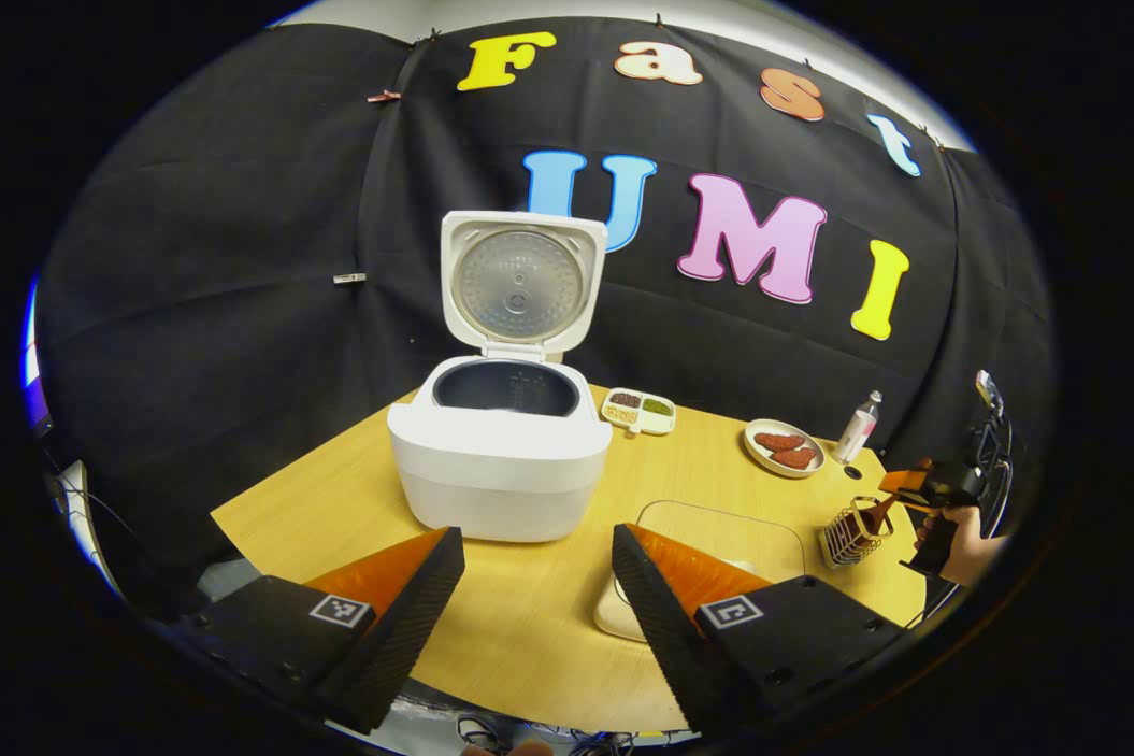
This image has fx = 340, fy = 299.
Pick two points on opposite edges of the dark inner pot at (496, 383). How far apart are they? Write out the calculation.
Real size: about 20.3 cm
Opposite edges: (437, 379), (577, 392)
Apparent size = sqrt((577 - 437)^2 + (392 - 379)^2) = 141 px
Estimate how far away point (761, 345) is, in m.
0.712
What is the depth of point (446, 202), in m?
0.809
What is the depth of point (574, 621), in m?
0.271
